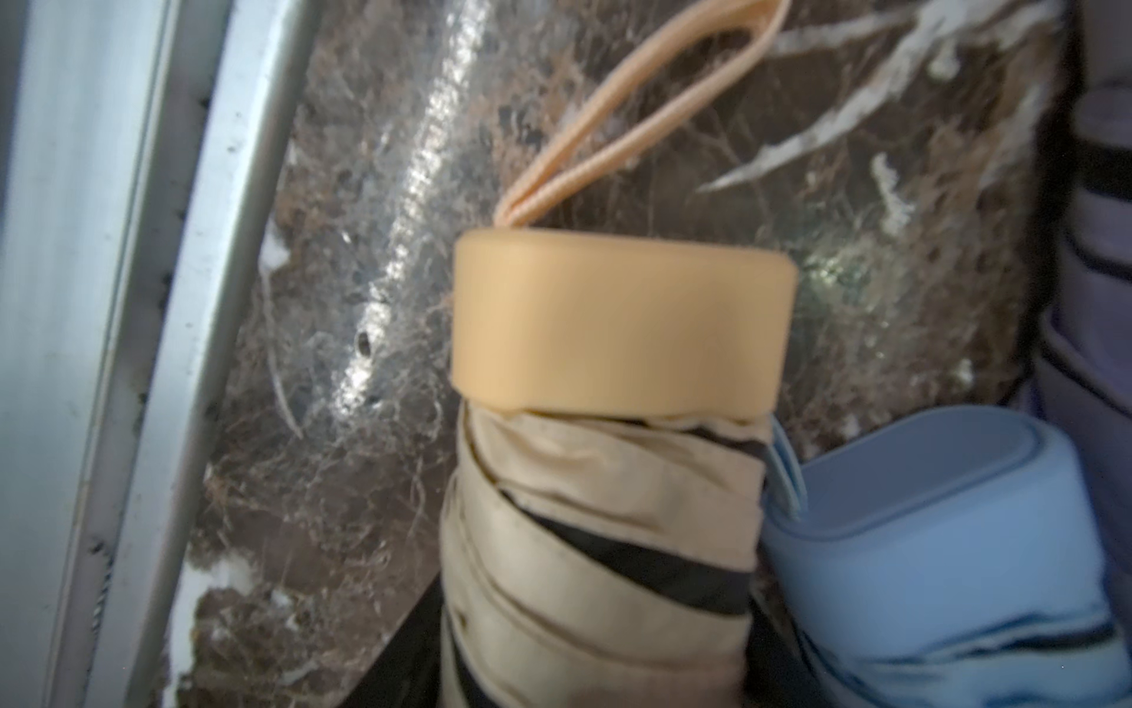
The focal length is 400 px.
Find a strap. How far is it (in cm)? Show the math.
Location: (685, 30)
Edges: (611, 74), (662, 137)
Apparent size = √((662 - 611)² + (137 - 74)²) = 81 px
Real size ≈ 1.4 cm
Depth = focal length × real size / apparent size = 400 × 1.4 / 81 = 6.9 cm
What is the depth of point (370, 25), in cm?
6.8
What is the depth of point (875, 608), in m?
0.071
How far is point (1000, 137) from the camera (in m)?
0.076
